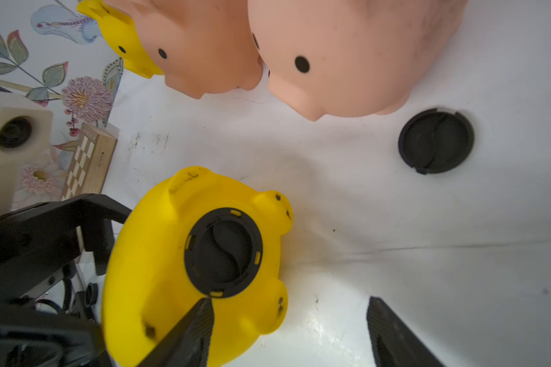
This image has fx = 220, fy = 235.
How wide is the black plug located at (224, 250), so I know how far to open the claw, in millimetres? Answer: My estimate is 42 millimetres.
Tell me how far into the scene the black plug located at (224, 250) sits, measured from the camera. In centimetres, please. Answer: The black plug located at (224, 250) sits about 12.5 centimetres away.
